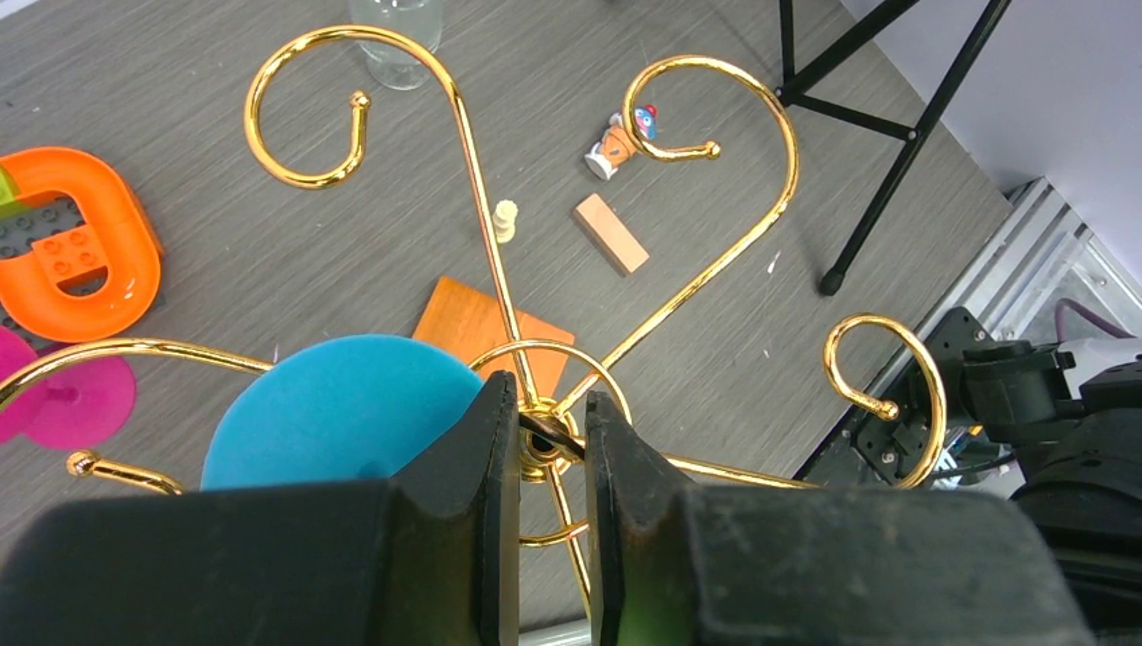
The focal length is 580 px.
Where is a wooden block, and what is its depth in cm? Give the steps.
Position in the image: (610, 233)
Opposite edges: (581, 200), (638, 267)
Size in the image = √((638 - 581)² + (267 - 200)²) = 88 px
Actual size ≈ 7.7 cm
Depth = focal length × actual size / size in the image = 580 × 7.7 / 88 = 50.8 cm
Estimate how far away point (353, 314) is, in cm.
46.5
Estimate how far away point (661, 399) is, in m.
0.514
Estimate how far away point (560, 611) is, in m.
0.465
